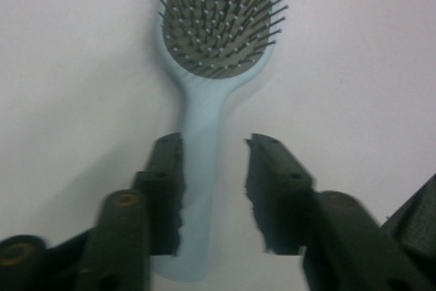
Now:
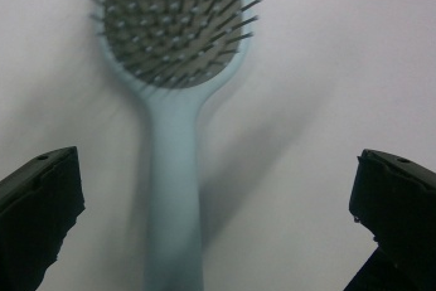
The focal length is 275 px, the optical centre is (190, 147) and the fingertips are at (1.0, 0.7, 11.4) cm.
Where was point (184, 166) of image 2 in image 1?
[209, 135]
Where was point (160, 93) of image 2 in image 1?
[197, 80]
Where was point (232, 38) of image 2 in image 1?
[259, 45]
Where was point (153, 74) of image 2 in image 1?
[194, 64]
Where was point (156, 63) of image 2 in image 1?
[199, 56]
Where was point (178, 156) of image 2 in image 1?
[204, 130]
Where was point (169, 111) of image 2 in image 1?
[202, 95]
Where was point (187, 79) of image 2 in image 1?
[220, 72]
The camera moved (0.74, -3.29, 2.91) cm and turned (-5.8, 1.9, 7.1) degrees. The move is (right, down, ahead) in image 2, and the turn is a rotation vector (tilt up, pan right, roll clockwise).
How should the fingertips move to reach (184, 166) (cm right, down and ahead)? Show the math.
Same point in image 1: (209, 135)
Lens distortion: small
Corrected for the turn = (209, 135) rotated by (5.8, -1.9, -7.1) degrees = (197, 105)
Shift in y = 105 - 166 = -61 px
Pixels from centre = 105 - 147 = -42 px
Depth = (focal length × move down - pixels from centre × move ahead) / shift = (275 × (-3.29) - (-42) × 2.91) / (-61) = (-904.75 - (-122.22)) / (-61) = -782.53 / (-61) = 12.8 cm
Right of the camera = (x - centre x) × depth / focal length = (184 - 190) × 12.8 / 275 = -0.3 cm
Down from the camera = (y - centre y) × depth / focal length = (166 - 147) × 12.8 / 275 = 0.9 cm
Offset = (right, down, depth) - fingertips = (-0.3, 0.9, 12.8) - (1.0, 0.7, 11.4) = (-1.3, 0.2, 1.4) cm
Between the fingers? maybe
